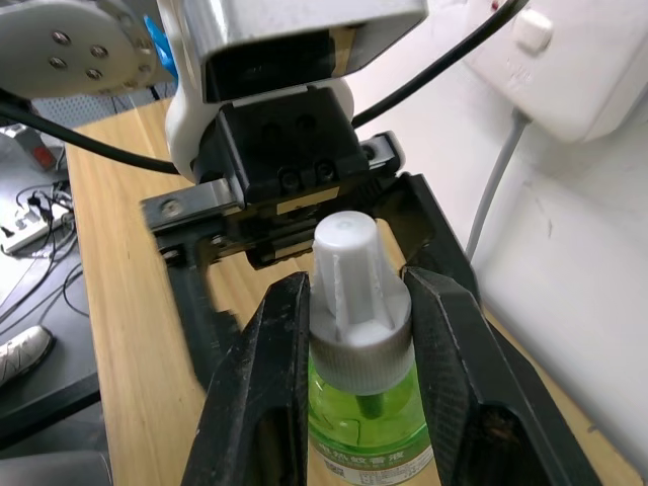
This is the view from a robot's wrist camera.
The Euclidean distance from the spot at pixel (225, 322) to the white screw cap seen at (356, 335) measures 4.2cm.
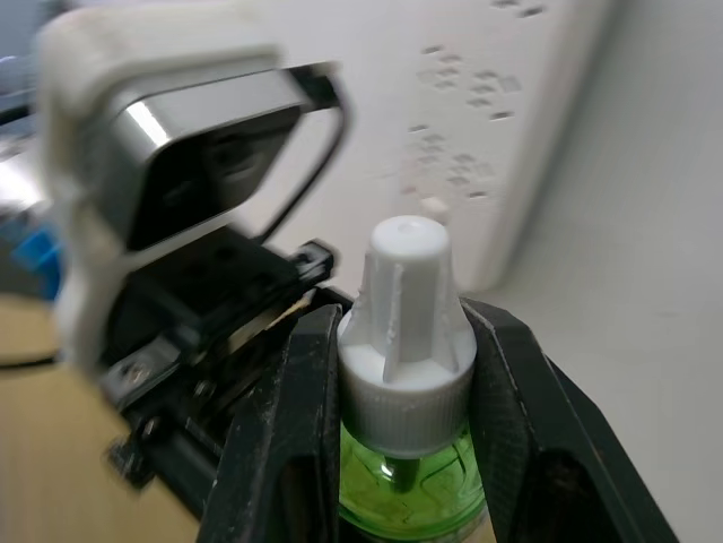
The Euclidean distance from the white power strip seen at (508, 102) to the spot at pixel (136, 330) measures 18.3cm.
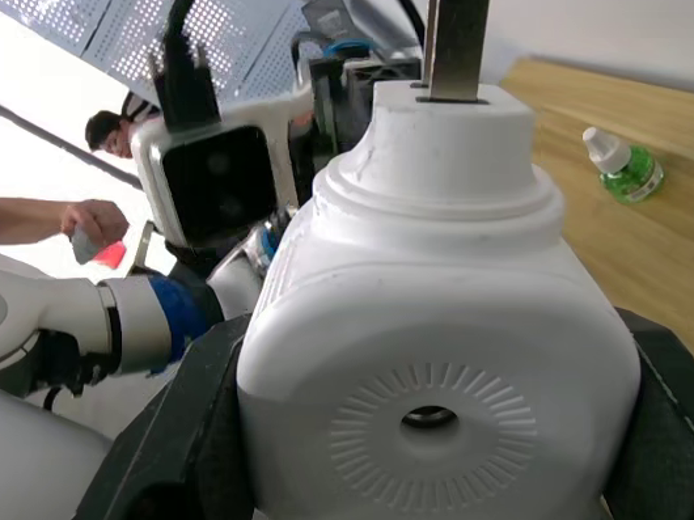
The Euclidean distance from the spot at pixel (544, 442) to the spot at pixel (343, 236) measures 4.1cm.
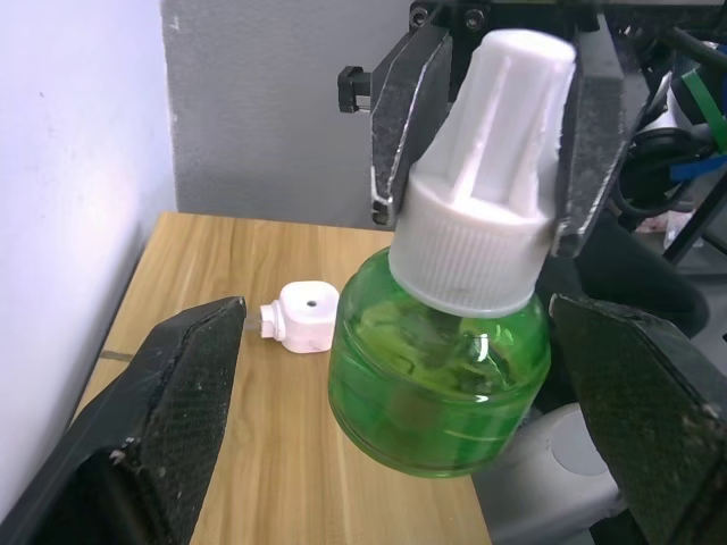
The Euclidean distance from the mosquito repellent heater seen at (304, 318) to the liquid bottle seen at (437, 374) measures 31.4cm.
